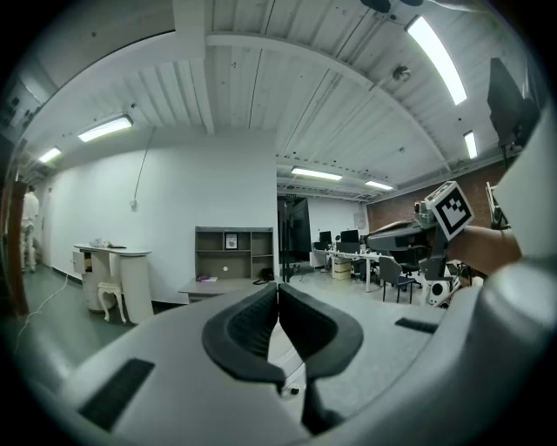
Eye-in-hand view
Along the camera's viewing axis, the point at <379, 216> is 449 cm out.
Of the point at <196, 287> and the point at <226, 239>, the one in front from the camera's view is the point at <196, 287>.
distance from the point at <327, 226> to the point at <196, 287> is roughly 409 cm
